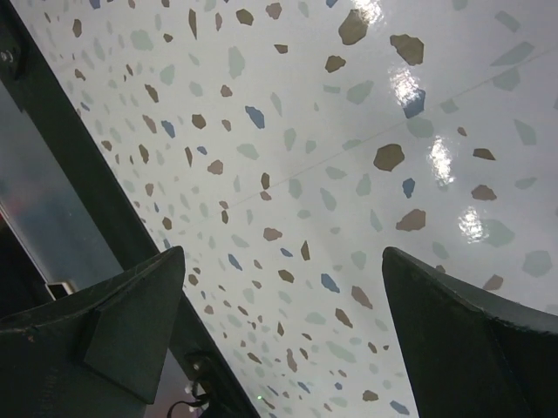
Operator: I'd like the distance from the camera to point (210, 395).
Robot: 45.9 centimetres
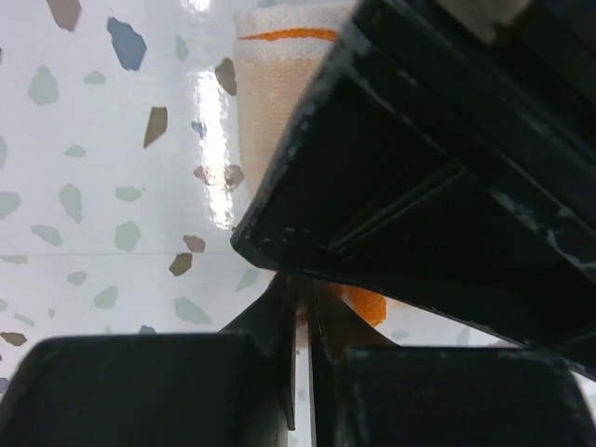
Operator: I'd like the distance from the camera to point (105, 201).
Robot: 15.8 centimetres
